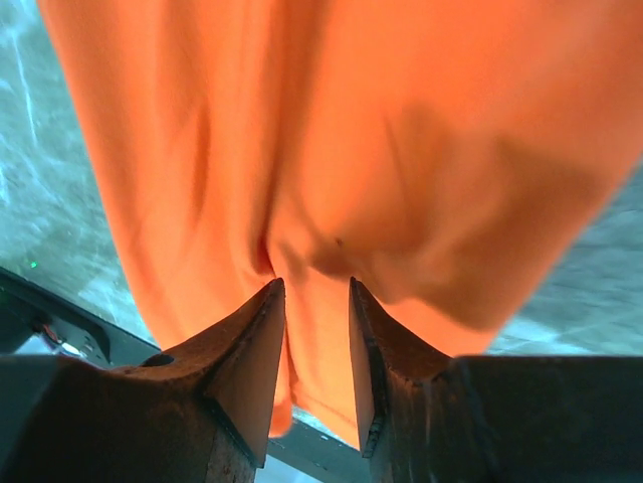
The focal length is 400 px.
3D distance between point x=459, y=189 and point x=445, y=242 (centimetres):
1.9
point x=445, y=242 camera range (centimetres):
12.4
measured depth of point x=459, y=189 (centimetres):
11.2
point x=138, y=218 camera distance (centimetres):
19.0
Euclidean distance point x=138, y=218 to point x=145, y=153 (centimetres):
4.3
